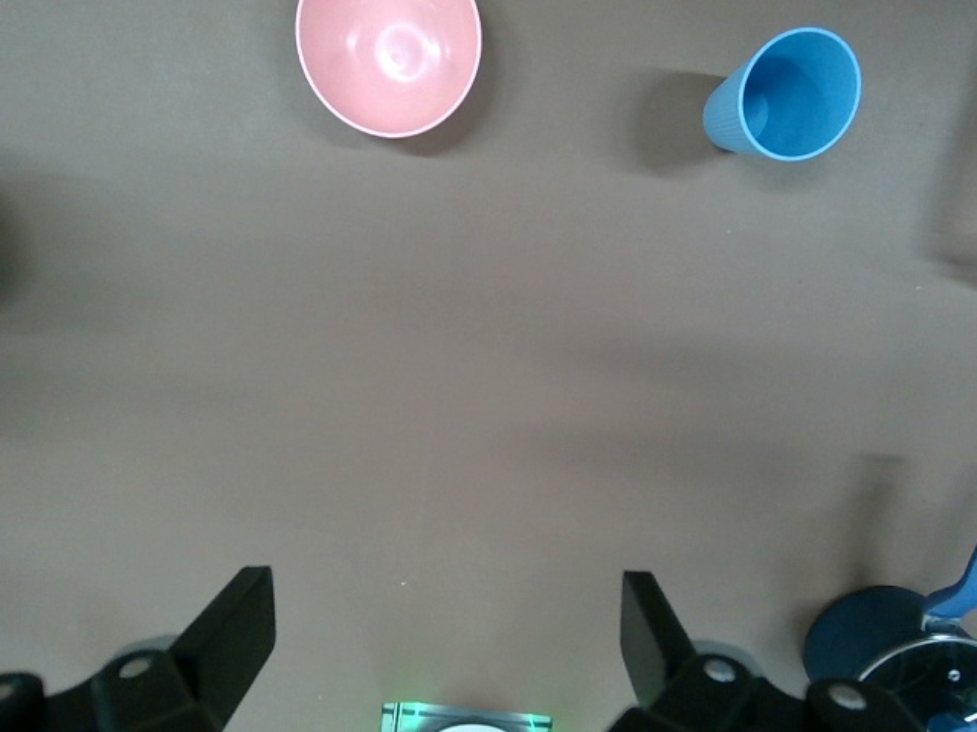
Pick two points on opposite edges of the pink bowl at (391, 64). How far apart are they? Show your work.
True size ≈ 12.9 cm
Opposite edges: (303, 68), (477, 68)
Size in pixels = 477 - 303 = 174 px
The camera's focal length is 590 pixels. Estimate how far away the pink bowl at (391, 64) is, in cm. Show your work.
Distance from the camera = focal length · true size / size in pixels = 590 · 12.9 / 174 = 43.7 cm
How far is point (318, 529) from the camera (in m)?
0.600
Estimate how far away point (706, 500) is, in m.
0.595
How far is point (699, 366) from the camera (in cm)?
55.5
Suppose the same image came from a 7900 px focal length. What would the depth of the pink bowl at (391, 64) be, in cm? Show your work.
Distance from the camera = focal length · true size / size in pixels = 7900 · 12.9 / 174 = 585.7 cm
